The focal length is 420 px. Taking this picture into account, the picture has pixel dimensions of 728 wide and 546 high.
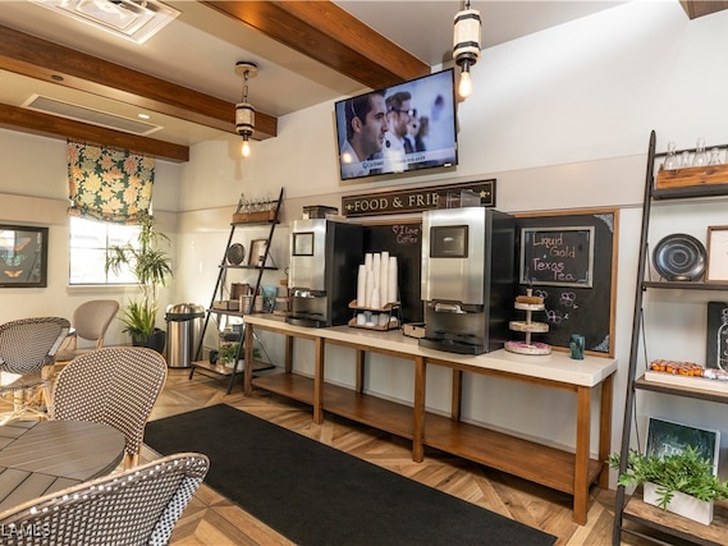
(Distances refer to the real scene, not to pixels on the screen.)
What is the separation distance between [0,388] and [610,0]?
486cm

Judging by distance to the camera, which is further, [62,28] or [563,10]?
[62,28]

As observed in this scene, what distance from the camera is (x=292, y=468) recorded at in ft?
9.22

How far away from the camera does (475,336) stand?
2681 mm

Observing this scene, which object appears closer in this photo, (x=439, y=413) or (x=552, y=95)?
(x=552, y=95)

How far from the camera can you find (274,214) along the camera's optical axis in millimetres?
4622

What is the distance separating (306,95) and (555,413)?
11.6 ft

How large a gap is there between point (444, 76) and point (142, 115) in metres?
3.58

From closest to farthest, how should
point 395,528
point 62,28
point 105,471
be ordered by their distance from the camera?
point 105,471 → point 395,528 → point 62,28

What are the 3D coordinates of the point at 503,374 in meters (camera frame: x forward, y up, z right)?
(2.49, -0.60, 0.83)

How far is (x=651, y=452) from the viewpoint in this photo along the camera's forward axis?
7.70 ft

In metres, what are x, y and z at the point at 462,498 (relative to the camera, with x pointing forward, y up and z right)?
(2.48, -1.32, 0.58)

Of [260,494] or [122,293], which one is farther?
[122,293]

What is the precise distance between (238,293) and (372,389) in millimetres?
2207

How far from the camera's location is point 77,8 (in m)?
2.82

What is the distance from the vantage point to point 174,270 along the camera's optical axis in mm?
6528

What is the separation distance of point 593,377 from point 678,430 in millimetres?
633

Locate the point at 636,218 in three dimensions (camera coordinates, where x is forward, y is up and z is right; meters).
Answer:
(2.49, 0.33, 1.62)

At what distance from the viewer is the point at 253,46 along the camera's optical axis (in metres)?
3.24

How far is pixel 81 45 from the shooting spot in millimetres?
3388

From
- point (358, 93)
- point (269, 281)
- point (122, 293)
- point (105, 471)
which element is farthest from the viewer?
point (122, 293)

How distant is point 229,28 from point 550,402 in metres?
3.39

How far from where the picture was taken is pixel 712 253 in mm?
2123
